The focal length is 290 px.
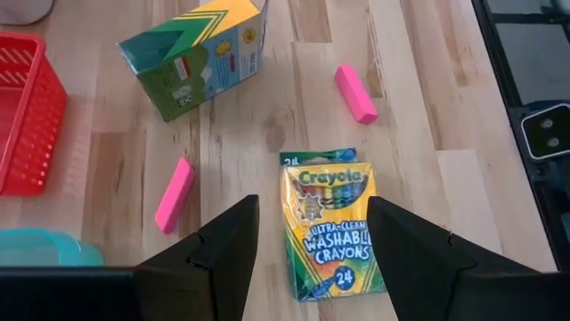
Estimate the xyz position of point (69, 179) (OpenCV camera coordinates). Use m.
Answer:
(-0.171, 0.013, 0.224)

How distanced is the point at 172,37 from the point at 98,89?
4.21 inches

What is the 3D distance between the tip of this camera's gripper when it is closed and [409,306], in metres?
0.044

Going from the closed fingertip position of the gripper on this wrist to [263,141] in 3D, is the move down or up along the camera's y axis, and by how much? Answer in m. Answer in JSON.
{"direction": "up", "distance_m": 0.038}

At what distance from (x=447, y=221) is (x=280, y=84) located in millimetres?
198

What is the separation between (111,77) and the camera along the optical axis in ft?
0.825

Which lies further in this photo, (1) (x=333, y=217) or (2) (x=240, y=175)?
(2) (x=240, y=175)

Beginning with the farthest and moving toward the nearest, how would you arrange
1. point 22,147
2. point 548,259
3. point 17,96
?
point 548,259 > point 17,96 > point 22,147

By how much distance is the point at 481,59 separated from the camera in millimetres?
320

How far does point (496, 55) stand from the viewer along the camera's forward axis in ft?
1.065

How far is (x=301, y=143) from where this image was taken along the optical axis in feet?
0.855

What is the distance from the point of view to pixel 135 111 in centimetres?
24.6

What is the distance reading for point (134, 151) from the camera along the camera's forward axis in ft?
0.777

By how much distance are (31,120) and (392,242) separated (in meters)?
0.234

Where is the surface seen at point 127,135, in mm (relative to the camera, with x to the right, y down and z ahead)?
(-133, -22, 240)

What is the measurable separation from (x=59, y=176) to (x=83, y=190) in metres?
0.022

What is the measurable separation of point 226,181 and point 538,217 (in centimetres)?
29.6

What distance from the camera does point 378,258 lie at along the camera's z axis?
0.314 ft

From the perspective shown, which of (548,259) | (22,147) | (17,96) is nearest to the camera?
(22,147)

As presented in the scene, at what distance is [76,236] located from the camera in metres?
0.213

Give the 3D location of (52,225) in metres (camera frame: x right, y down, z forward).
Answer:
(-0.175, 0.047, 0.213)

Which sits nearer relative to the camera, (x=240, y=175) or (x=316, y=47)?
(x=240, y=175)

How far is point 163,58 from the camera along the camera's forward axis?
0.605 feet

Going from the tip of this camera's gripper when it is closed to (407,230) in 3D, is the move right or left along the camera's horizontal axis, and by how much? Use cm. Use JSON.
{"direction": "right", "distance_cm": 2.2}

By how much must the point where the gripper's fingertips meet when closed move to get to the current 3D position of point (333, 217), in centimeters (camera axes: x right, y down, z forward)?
(2.5, 2.1, 10.5)

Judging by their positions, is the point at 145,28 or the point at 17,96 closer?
the point at 17,96

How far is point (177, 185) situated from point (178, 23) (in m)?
0.113
